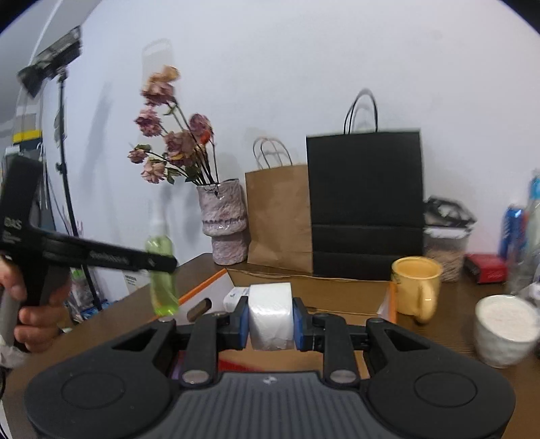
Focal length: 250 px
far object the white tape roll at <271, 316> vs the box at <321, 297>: box
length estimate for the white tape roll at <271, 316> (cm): 3
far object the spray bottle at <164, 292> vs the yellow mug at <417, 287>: yellow mug
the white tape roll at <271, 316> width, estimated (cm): 2
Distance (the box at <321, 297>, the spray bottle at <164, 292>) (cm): 30
